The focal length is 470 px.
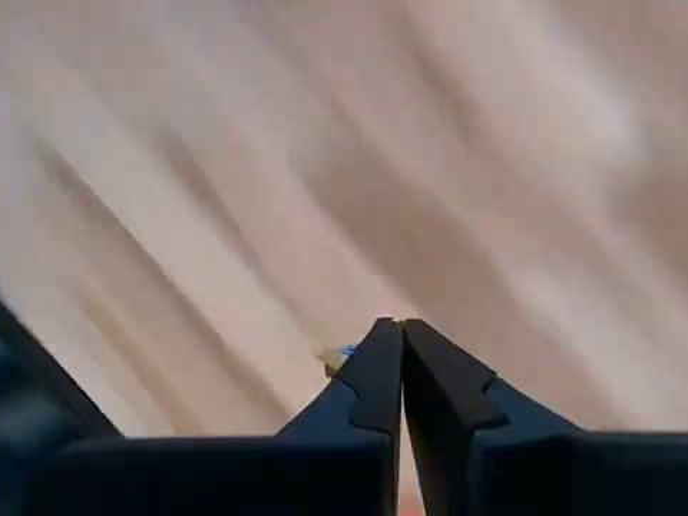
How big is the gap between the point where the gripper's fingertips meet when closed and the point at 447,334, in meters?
0.12

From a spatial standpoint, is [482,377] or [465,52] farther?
[465,52]

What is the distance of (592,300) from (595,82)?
0.10m

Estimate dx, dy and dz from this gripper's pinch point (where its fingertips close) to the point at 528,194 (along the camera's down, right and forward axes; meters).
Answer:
(-0.048, 0.068, 0.099)

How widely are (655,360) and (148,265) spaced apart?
25.7cm

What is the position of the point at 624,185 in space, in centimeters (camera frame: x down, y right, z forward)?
(-3.2, 12.2, 19.8)

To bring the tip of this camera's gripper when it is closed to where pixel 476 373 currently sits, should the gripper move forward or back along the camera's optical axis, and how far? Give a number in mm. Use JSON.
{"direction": "back", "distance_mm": 33}

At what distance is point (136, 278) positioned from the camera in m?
0.26

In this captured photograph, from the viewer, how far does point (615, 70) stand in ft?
0.63

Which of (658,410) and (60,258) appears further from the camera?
(60,258)

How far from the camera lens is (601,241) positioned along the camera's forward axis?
0.20 metres

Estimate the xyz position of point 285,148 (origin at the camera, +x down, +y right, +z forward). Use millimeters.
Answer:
(-53, -28, 227)

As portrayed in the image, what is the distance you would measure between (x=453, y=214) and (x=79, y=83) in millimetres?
201

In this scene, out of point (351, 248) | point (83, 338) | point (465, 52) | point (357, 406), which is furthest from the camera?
point (83, 338)

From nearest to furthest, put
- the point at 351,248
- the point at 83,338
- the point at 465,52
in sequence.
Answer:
the point at 465,52, the point at 351,248, the point at 83,338

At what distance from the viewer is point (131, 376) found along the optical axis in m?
0.27

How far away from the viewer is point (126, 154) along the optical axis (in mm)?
246

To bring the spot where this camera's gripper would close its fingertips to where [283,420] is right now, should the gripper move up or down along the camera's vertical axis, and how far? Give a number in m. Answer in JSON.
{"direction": "down", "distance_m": 0.070}

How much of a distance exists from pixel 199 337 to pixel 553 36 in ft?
0.74

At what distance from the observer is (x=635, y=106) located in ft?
0.63

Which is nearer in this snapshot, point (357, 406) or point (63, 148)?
point (357, 406)

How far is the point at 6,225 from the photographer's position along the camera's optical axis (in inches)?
10.61

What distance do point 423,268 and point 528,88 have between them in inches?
3.64

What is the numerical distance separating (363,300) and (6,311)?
214 mm

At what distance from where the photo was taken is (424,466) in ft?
0.27

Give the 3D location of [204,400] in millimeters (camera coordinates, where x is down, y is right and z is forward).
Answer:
(80, -78, 263)

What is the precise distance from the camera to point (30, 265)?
0.890 feet
